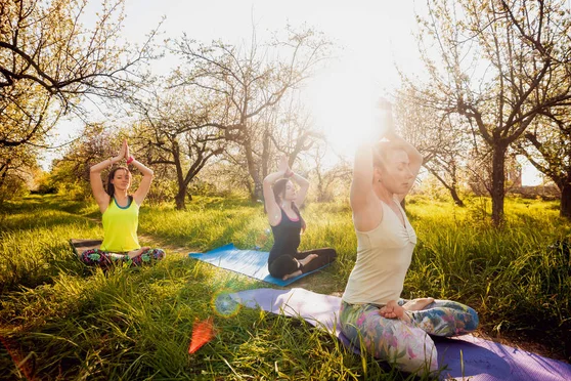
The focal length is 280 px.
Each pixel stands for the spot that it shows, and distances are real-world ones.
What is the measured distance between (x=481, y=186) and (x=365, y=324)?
29.3ft

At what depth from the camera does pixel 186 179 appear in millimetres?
13185

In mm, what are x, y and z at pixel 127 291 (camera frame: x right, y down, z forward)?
(-1779, 1138, 3194)

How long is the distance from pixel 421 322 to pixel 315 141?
35.9ft

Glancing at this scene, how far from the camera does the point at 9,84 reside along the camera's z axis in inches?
210

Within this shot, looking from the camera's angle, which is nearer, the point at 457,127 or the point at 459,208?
the point at 457,127

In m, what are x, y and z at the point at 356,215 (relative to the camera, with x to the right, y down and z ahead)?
(0.52, 0.18, 2.03)

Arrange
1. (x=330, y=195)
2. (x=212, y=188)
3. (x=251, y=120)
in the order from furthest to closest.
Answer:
(x=212, y=188) > (x=330, y=195) > (x=251, y=120)

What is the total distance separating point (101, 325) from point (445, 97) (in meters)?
6.61

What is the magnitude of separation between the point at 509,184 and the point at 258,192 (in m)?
9.48

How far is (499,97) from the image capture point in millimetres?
5382

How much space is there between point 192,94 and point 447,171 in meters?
11.3

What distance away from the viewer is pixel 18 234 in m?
6.74

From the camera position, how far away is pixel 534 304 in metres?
2.62

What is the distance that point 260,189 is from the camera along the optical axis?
12.8 m

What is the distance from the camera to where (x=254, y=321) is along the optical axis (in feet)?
9.19

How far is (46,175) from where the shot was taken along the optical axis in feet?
117

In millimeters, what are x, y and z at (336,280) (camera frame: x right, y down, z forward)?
(764, 1343, 4164)

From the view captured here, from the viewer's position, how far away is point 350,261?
14.5 ft

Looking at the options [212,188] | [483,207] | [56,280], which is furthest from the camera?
[212,188]

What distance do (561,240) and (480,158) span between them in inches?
163

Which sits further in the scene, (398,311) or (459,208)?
(459,208)

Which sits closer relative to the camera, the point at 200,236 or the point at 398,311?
the point at 398,311
